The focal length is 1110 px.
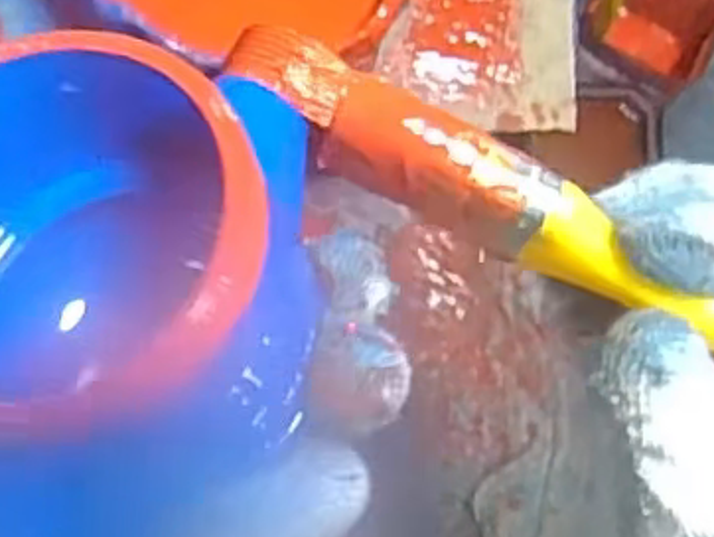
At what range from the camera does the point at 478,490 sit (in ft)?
2.337

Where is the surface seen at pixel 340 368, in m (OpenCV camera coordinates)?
(-0.003, 0.020, 0.220)

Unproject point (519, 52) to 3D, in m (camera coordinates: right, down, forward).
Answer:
(0.078, -0.103, 0.551)

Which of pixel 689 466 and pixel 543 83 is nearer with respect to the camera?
pixel 689 466

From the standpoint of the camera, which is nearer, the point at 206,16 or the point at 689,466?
the point at 689,466

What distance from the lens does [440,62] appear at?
1.801ft

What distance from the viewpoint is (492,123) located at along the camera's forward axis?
550 millimetres

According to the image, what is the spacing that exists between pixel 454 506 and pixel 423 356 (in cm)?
10.2

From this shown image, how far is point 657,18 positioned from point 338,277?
2.046ft

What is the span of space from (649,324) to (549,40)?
1.061 feet

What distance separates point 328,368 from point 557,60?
0.367 m

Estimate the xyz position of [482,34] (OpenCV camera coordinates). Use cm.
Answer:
(6.0, -11.1, 55.1)

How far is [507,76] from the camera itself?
55.0 cm

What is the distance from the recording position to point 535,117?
0.550 m

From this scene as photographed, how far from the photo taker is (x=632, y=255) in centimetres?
24.9

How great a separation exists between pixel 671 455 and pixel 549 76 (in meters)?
0.311

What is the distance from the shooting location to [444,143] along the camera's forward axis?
0.250 metres

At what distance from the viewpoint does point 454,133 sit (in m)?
0.250

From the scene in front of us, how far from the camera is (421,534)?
2.367 ft
